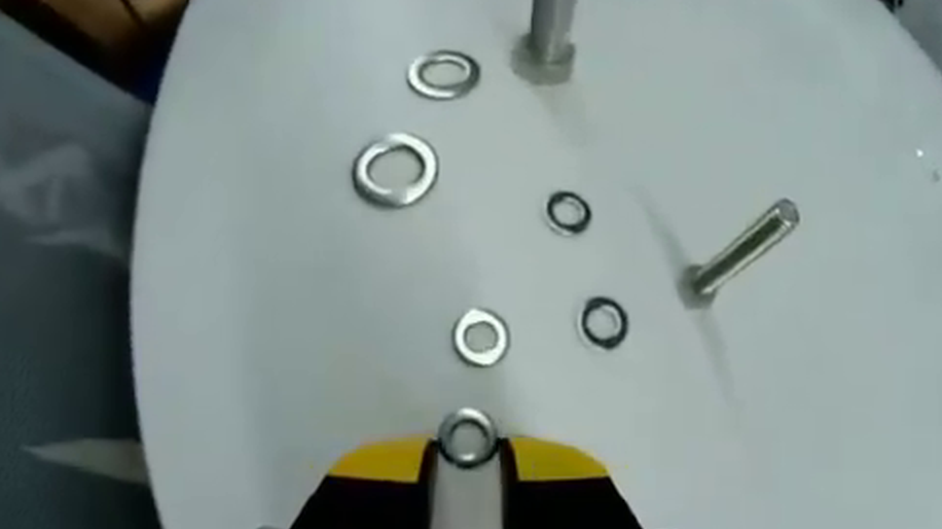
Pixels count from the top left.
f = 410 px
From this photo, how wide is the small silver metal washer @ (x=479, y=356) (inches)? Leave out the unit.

0.7

